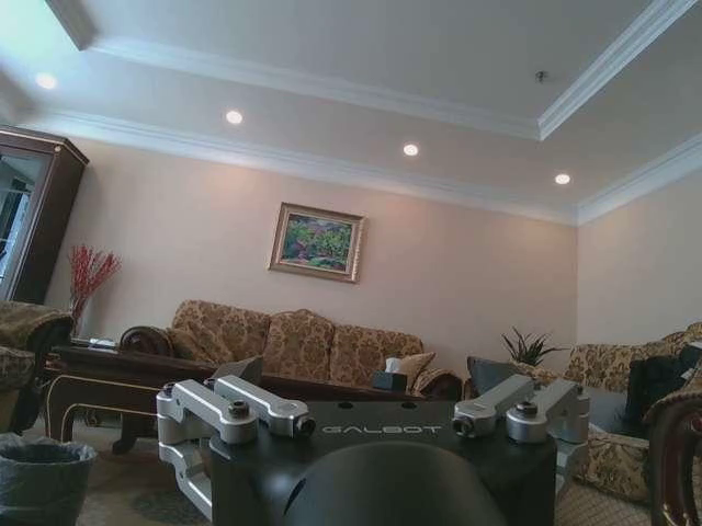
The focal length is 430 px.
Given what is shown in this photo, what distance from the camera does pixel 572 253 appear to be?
4.126 meters

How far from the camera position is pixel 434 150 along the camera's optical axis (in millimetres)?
3616

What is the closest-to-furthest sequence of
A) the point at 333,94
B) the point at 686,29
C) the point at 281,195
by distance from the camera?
the point at 686,29
the point at 333,94
the point at 281,195

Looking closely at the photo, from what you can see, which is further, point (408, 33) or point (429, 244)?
point (429, 244)

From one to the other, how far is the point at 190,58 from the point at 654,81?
9.837 feet

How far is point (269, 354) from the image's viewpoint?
10.211ft

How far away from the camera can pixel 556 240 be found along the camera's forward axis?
4137 millimetres

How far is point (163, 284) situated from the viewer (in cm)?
359.4

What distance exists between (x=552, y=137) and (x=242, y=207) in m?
2.591

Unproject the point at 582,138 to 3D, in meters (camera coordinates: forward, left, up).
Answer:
(3.166, -1.762, 0.946)

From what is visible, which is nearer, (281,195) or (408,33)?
(408,33)

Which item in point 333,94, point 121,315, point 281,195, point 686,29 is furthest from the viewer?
point 281,195

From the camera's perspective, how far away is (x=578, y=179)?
374.1 cm

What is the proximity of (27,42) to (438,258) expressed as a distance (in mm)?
3548

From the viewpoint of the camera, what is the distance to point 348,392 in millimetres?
1567

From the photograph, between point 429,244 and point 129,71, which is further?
point 429,244

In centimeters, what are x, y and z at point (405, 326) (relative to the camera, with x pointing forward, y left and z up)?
(375.6, -51.6, -53.0)

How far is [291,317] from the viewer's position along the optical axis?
3.451m

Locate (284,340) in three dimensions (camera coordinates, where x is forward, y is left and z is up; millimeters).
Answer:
(3334, 478, -582)

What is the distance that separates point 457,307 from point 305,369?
1.512 metres

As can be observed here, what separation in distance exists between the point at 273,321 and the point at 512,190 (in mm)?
2550

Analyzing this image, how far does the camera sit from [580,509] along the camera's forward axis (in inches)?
60.81

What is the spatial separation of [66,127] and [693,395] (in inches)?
182.51
